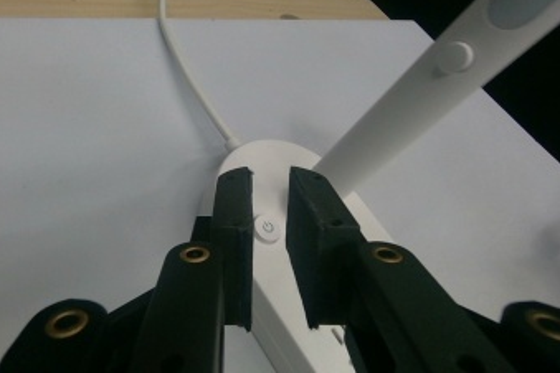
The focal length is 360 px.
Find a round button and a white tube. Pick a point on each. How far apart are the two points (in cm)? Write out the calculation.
Round button: pixel (266, 225), depth ≈ 18.2 cm
White tube: pixel (507, 20), depth ≈ 10.4 cm
Offset across the image ≈ 9.5 cm
Depth offset = 18.2 - 10.4 = 7.8 cm
Total distance = √(offset across the image² + depth offset²) = √(9.5² + 7.8²) = 12.3 cm
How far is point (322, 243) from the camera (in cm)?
7.8
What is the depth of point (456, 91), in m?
0.119
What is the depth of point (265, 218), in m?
0.184
